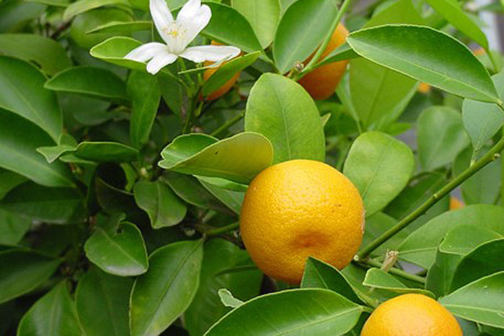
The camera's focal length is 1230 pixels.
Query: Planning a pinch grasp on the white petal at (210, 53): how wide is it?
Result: ~7 millimetres
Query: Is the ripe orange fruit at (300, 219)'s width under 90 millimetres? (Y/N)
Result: Y
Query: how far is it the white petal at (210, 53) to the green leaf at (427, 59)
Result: ~76 millimetres
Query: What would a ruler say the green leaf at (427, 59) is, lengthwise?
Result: ~52 millimetres
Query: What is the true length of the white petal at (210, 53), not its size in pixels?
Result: ~21 millimetres
